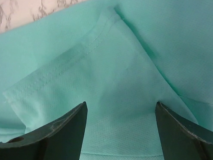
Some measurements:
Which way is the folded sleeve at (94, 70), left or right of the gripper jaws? left
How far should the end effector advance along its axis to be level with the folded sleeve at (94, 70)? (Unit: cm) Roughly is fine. 4
